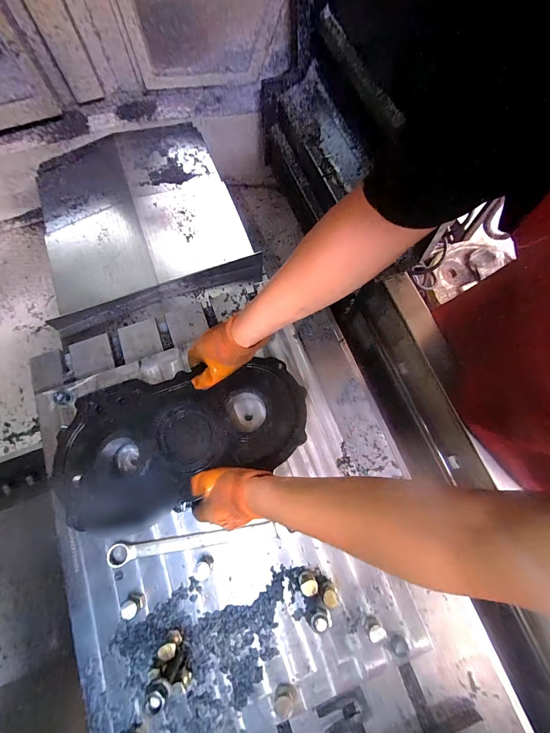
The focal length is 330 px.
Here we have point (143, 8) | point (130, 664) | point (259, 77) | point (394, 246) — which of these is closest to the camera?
point (394, 246)

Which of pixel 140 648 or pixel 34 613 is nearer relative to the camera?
pixel 140 648

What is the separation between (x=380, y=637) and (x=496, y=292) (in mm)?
672

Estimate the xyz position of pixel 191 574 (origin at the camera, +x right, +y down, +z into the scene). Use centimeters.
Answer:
(-13.1, 32.7, 52.1)

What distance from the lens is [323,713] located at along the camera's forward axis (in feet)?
1.59

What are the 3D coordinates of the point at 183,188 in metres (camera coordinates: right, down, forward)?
(-0.265, -0.512, 0.954)

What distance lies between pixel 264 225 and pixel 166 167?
15.87 inches

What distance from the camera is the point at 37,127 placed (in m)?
1.00

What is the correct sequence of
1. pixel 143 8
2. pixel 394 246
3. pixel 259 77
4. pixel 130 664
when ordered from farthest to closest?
pixel 259 77 → pixel 143 8 → pixel 130 664 → pixel 394 246

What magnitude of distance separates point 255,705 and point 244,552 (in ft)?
0.64

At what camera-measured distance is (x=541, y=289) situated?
0.65m

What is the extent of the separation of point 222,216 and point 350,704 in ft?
3.50

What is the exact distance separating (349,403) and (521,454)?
29.4 centimetres

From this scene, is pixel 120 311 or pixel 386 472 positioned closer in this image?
pixel 386 472

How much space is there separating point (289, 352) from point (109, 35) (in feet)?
3.25

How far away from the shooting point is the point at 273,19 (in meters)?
0.85

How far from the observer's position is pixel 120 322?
0.82 m

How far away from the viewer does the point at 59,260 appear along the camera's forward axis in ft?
3.10

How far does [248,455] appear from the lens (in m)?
0.54

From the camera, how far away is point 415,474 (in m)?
0.80

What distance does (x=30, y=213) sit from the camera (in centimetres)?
121.4

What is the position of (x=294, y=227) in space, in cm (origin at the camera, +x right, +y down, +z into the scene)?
(7.6, -53.7, 128.1)

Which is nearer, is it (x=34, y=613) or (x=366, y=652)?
(x=366, y=652)
